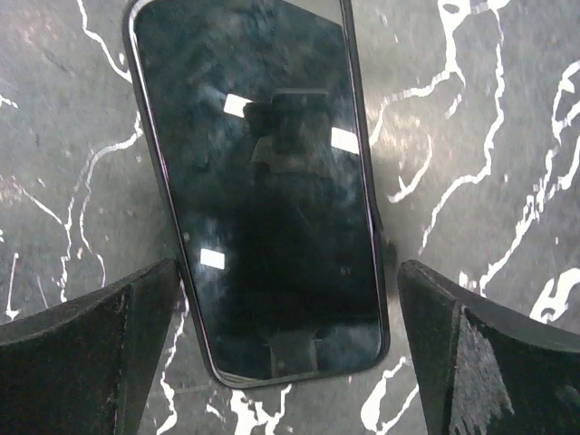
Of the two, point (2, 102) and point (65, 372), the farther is point (2, 102).
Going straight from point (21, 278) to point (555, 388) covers 18.3cm.
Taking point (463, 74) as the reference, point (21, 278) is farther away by 2.1cm.
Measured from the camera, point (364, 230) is 14.7cm away.
